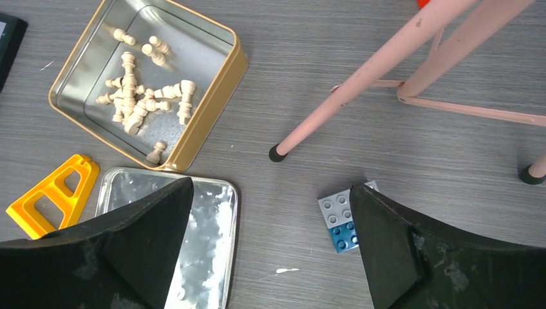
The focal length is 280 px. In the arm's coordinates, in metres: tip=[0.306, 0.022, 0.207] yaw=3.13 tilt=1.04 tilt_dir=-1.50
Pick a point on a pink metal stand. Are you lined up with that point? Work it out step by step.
Pink metal stand: pixel (440, 64)
Going straight down, the gripper lands at: (293, 192)
Error right in the image ≈ 0.125 m
Error up in the image ≈ 0.098 m
Image right, in the arm's axes = (cos(yaw), sin(yaw)) = (cos(3.13), sin(3.13)) = (-1.000, 0.012)
Image up, in the arm's axes = (-sin(yaw), cos(yaw)) = (-0.012, -1.000)
Move = error right × image right + error up × image up = 0.125 × (-1.000, 0.012) + 0.098 × (-0.012, -1.000) = (-0.126, -0.097) m
New position = tip + move = (0.306, 0.022) + (-0.126, -0.097) = (0.180, -0.075) m
Length of the move = √((-0.126)² + (-0.097)²) = 0.159 m
Lined up (within 0.02 m)? 0.159 ≥ 0.02, so no
